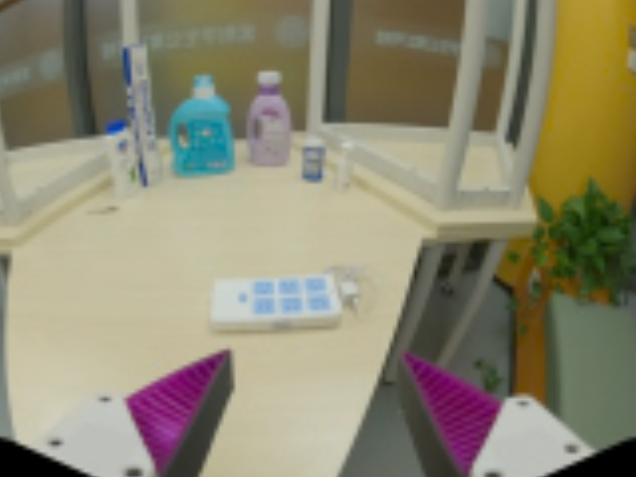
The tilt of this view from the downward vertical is 53 degrees.
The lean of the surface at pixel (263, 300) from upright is 88 degrees.
